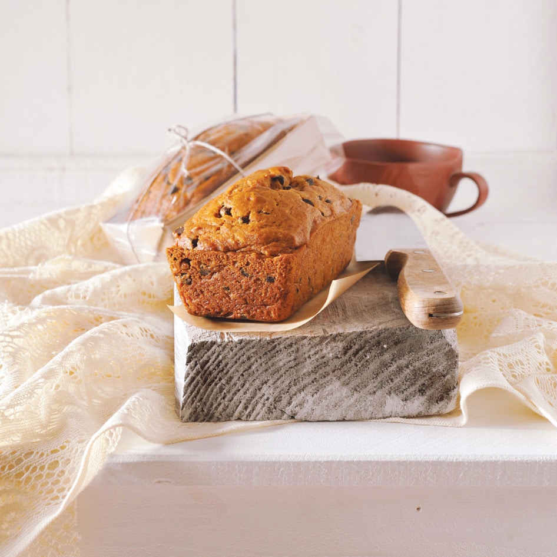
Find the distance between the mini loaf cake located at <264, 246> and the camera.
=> The estimated depth of the mini loaf cake located at <264, 246> from the camera is 624 millimeters.
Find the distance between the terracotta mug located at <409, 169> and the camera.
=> The estimated depth of the terracotta mug located at <409, 169> from the camera is 988 millimeters.
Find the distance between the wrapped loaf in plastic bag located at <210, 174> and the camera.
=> The estimated depth of the wrapped loaf in plastic bag located at <210, 174> from the camera is 862 millimeters.
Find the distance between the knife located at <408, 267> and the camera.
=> The estimated depth of the knife located at <408, 267> from the camera is 652 millimeters.
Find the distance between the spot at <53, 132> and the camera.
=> The estimated depth of the spot at <53, 132> from the camera is 1285 millimeters.
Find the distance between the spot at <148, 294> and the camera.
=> The estimated depth of the spot at <148, 294> from the camera is 754 millimeters.
